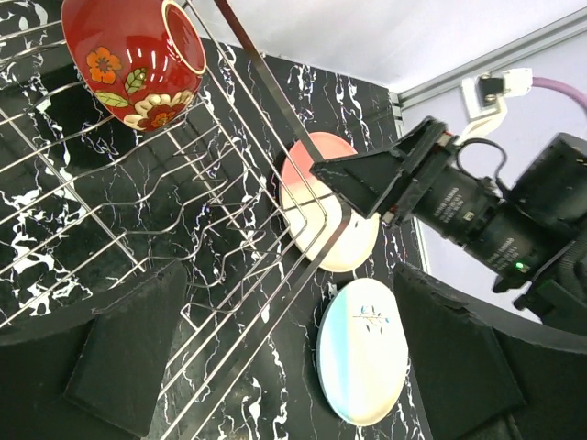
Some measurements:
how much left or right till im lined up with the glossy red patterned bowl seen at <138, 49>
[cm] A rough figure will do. 11 cm to the left.
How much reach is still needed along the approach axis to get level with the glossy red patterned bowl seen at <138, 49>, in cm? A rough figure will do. 18 cm.
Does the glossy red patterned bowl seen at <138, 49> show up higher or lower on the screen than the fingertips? Higher.
